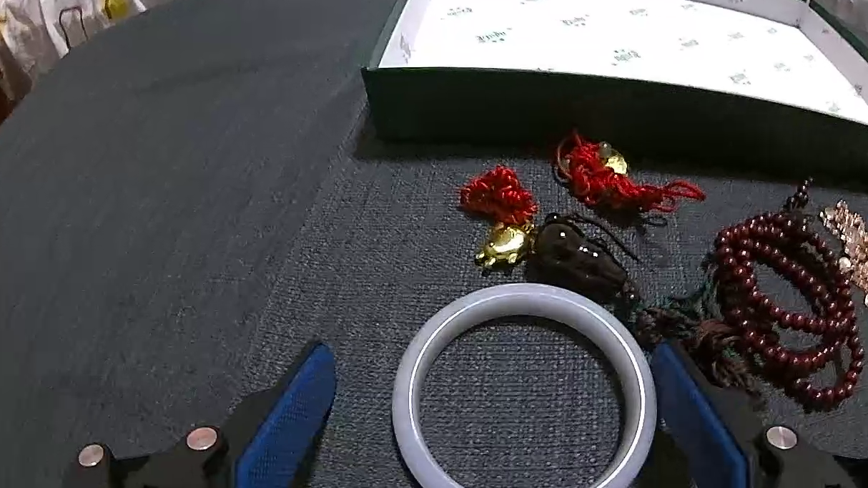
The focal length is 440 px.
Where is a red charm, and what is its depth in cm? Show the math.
Location: (595, 183)
Edge pixels: (555, 156), (674, 210)
Span in pixels = √((674 - 555)² + (210 - 156)²) = 131 px
True span ≈ 4.9 cm
Distance from the camera = focal length · true span / span in pixels = 440 · 4.9 / 131 = 16.5 cm
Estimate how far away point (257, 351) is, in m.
0.115
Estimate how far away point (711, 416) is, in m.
0.076
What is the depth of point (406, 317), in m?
0.125
